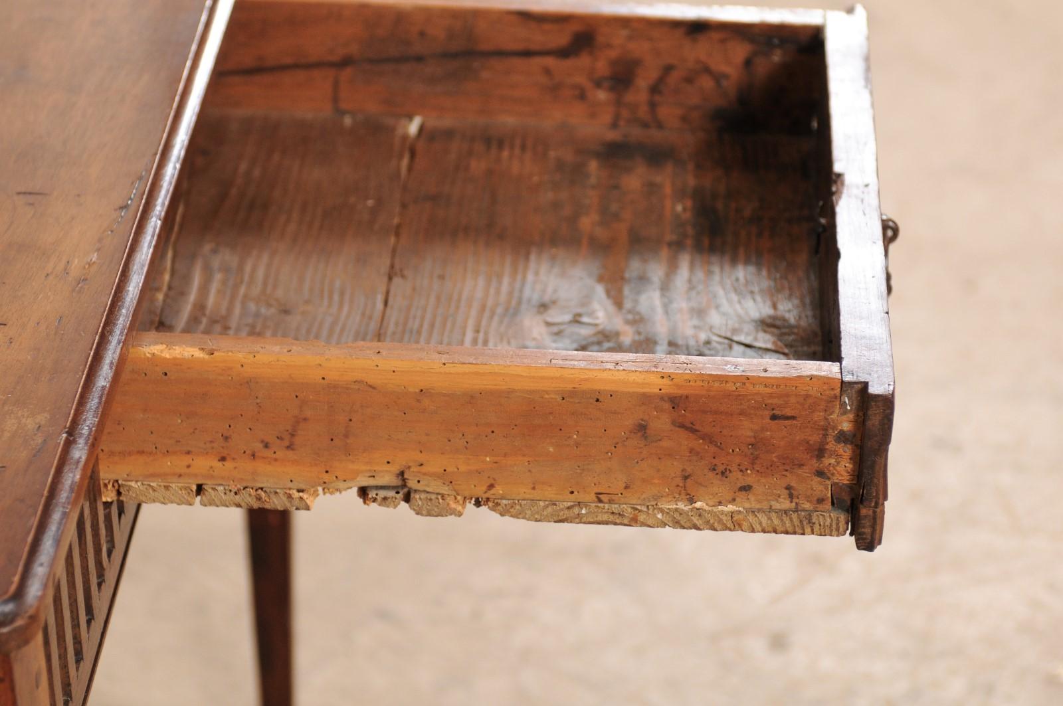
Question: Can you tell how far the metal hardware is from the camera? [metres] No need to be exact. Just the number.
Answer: 1.01

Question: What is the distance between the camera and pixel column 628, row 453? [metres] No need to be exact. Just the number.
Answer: 0.88

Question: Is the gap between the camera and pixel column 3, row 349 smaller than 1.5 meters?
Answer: Yes

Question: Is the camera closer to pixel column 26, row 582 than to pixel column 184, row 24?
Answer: Yes

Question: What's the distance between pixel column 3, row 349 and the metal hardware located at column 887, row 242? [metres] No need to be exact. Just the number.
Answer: 0.46

